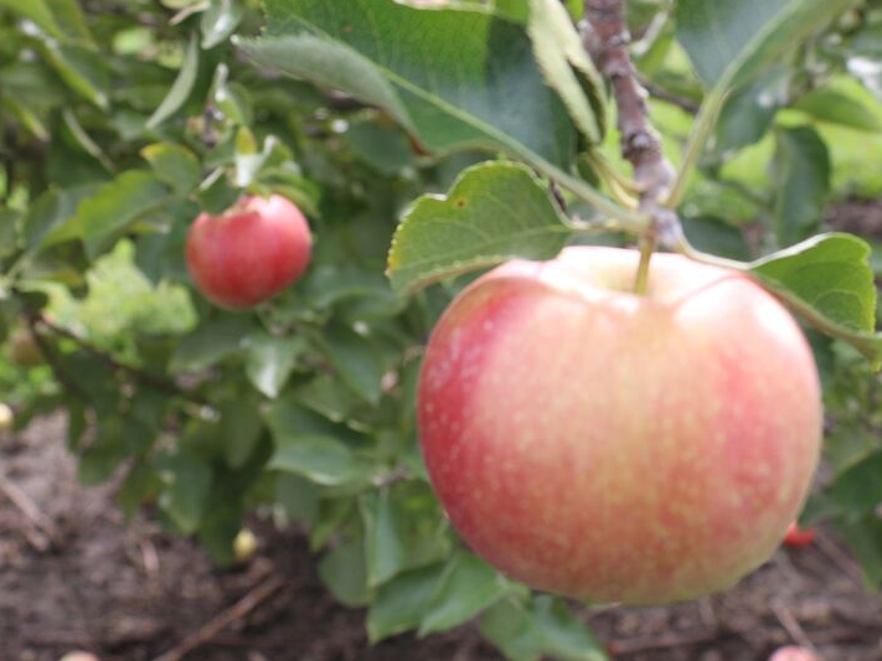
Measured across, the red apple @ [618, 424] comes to 7.5 centimetres.
